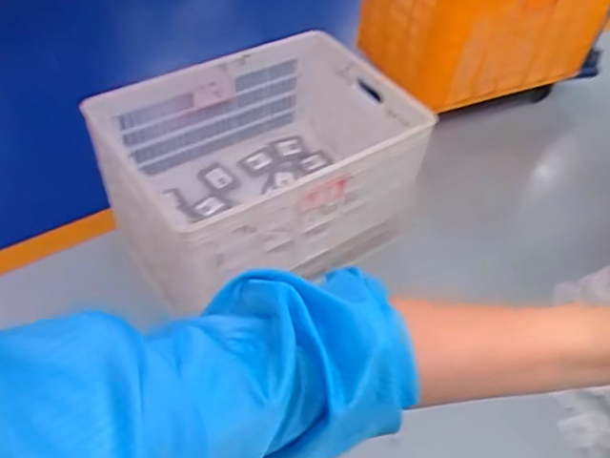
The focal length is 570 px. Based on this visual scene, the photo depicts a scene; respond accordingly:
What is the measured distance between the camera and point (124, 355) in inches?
10.68

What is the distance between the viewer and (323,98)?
1575mm

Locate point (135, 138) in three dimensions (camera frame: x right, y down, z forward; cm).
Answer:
(-38.1, -20.3, 127.2)

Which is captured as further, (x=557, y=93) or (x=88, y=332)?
(x=557, y=93)

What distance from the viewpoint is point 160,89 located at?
117.3 centimetres

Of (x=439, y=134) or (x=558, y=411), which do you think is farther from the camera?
(x=439, y=134)

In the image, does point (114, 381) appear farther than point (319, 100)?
No

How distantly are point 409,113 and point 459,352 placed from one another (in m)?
1.144

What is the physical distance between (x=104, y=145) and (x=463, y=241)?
3.811 feet

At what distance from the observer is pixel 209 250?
1098 mm

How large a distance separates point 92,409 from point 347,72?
54.79 inches

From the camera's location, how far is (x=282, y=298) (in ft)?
1.236

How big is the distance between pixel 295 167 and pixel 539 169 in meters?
1.274

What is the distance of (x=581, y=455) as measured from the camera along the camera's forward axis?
4.059 feet

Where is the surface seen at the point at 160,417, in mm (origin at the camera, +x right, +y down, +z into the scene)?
(-72, 94, 282)

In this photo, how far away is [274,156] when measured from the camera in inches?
62.42

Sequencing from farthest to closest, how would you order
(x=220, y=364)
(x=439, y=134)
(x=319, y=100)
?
(x=439, y=134)
(x=319, y=100)
(x=220, y=364)

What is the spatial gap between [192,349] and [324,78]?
131.6cm

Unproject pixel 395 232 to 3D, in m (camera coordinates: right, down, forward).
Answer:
(0.244, 0.009, 1.535)

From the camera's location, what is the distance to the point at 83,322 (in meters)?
0.274

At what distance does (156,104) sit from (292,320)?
3.106 feet

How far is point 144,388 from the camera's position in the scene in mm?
270

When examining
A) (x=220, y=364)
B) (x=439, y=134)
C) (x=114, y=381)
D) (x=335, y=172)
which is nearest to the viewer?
(x=114, y=381)
